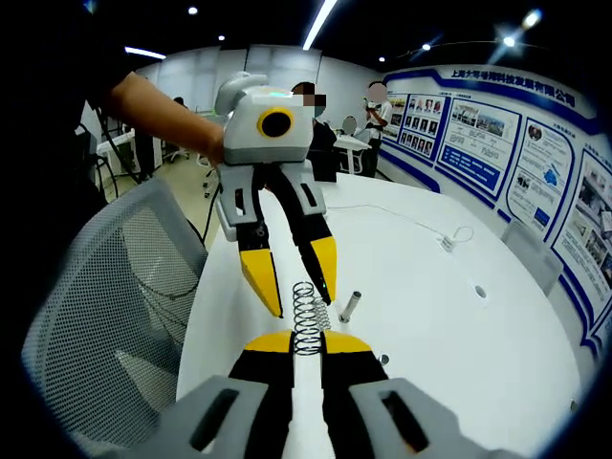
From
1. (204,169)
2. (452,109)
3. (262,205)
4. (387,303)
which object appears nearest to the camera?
(387,303)

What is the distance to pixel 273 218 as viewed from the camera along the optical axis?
0.461 metres

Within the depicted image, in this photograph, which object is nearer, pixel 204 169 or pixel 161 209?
pixel 161 209

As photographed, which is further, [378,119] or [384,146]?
[384,146]

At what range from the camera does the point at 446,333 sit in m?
0.257

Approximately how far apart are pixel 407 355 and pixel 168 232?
407 millimetres

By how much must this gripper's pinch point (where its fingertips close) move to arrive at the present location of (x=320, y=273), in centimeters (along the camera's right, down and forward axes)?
(0.5, -3.3, 2.7)

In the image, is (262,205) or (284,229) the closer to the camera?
(284,229)

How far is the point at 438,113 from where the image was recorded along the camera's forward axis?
2134mm

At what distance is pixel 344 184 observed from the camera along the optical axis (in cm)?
74.7

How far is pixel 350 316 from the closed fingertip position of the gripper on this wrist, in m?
0.170

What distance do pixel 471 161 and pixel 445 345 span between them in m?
2.555

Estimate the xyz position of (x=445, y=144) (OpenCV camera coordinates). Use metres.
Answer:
(1.911, -1.295, 2.147)

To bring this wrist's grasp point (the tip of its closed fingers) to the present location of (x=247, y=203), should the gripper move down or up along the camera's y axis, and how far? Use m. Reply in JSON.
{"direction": "up", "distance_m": 0.088}

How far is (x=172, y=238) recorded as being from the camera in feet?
0.896

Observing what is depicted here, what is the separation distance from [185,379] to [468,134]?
9.886ft

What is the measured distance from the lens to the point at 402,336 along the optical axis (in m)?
0.253

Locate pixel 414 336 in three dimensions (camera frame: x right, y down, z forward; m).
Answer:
(0.162, 0.154, 0.253)

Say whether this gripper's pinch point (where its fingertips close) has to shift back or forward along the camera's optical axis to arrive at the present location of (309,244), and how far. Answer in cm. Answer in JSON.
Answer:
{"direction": "forward", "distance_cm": 3.2}

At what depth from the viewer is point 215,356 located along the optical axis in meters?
0.191

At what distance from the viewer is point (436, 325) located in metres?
0.270

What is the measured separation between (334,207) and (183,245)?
405mm

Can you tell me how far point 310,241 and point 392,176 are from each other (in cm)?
402.9

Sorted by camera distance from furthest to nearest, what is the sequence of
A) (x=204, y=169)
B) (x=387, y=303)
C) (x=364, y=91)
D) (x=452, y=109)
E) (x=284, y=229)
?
1. (x=364, y=91)
2. (x=204, y=169)
3. (x=452, y=109)
4. (x=284, y=229)
5. (x=387, y=303)

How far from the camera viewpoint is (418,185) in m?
2.867

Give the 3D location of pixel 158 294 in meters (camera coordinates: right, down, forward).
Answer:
(-0.226, 0.086, 0.230)

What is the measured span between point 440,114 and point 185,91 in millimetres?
5167
